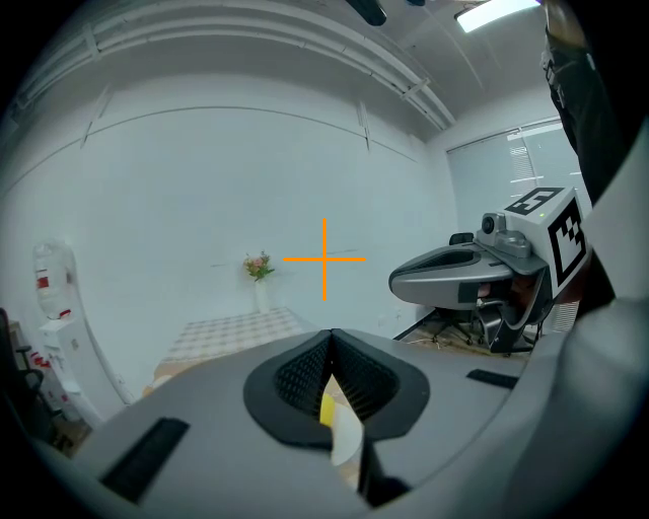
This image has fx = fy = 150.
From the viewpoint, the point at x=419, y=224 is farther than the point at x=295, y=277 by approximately 0.66 metres.
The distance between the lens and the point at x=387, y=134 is 1.42 metres.
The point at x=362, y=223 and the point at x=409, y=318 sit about 1.24 metres from each other.
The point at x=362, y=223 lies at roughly 1.21 metres from the camera.
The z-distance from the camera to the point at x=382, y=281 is 1.33 metres.
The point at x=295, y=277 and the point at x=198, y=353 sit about 0.66 metres from each other.
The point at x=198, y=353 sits 0.43 metres from the camera.
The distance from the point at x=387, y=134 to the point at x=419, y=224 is 1.13 metres.
